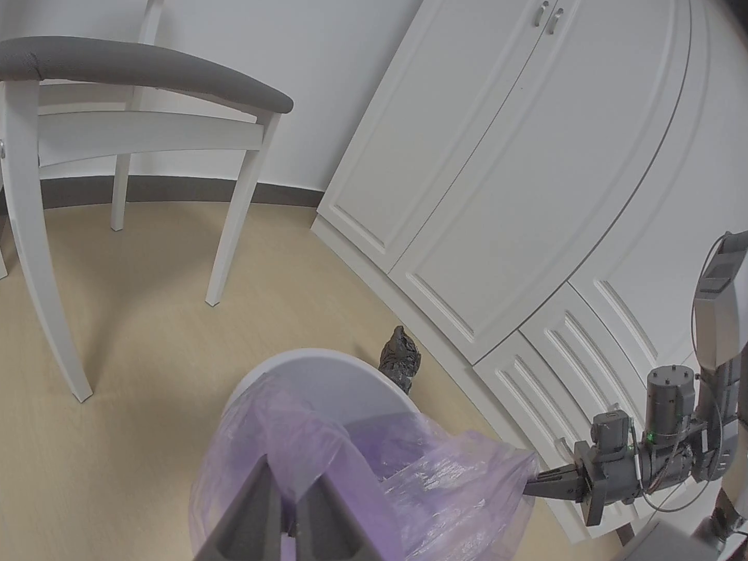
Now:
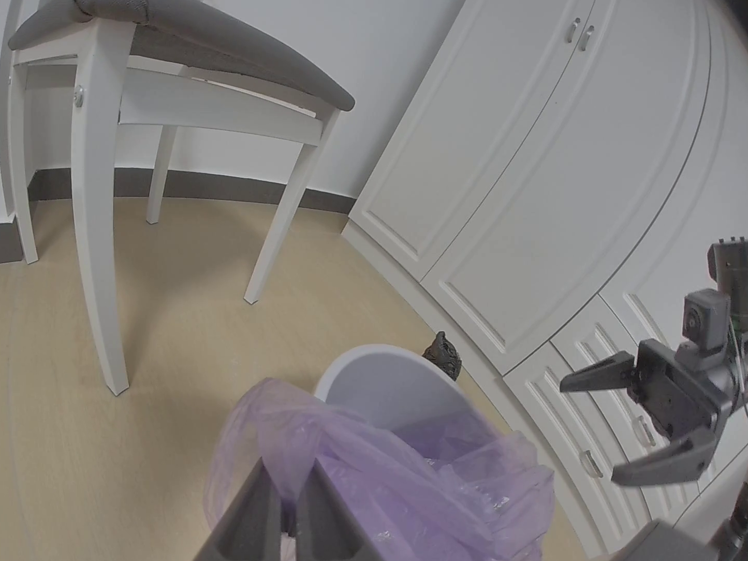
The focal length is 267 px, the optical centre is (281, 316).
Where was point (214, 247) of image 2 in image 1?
[177, 251]
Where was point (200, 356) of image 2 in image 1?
[160, 360]
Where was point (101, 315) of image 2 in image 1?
[53, 332]
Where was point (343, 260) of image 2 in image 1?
[310, 255]
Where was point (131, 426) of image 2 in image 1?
[95, 430]
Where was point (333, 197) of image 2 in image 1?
[302, 192]
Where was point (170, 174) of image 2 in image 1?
[131, 179]
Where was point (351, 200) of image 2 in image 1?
[320, 194]
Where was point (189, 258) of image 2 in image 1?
[152, 264]
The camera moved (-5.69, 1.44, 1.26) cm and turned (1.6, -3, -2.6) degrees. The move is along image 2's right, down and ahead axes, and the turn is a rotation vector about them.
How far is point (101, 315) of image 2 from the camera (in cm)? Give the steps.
In image 1: (53, 332)
Lens distortion: too large to triangulate
Estimated depth: about 23.8 cm
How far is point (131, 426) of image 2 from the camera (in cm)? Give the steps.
In image 1: (95, 430)
Lens distortion: too large to triangulate
Estimated depth: about 32.7 cm
